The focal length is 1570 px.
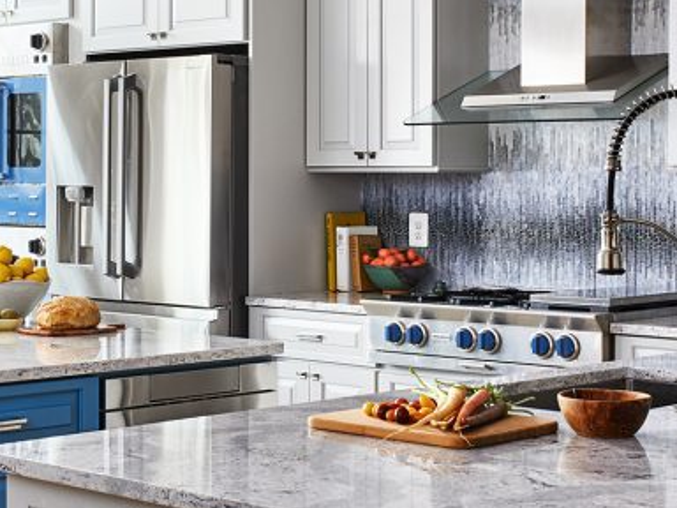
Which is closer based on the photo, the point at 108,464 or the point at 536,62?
the point at 108,464

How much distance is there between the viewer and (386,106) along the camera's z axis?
5846 mm

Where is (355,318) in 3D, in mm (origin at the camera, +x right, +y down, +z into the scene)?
(56, 224, 5541)

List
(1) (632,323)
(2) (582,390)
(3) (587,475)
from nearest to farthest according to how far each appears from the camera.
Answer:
(3) (587,475), (2) (582,390), (1) (632,323)

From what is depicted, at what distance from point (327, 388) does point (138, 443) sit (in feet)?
10.1

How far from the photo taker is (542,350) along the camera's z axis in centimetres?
499

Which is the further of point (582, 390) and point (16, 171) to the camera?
point (16, 171)

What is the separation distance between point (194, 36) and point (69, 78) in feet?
2.01

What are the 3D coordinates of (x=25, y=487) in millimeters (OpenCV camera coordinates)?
(-493, 369, 2464)

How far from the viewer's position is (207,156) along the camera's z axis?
19.0 feet

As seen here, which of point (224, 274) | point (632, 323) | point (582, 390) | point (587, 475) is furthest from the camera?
point (224, 274)

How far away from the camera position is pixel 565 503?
211cm

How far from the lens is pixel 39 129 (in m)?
6.48

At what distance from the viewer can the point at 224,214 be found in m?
5.82

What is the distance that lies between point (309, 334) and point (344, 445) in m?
3.13

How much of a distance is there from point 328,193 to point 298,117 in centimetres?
35

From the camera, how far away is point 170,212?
591cm

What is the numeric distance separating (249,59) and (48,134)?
1.04 m

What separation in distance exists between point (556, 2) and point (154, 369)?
2215 mm

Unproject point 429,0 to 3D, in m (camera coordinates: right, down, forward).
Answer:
(0.32, -0.91, 5.67)

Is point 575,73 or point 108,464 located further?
point 575,73

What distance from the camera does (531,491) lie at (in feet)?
7.19

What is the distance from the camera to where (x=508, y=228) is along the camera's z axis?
5.92 m
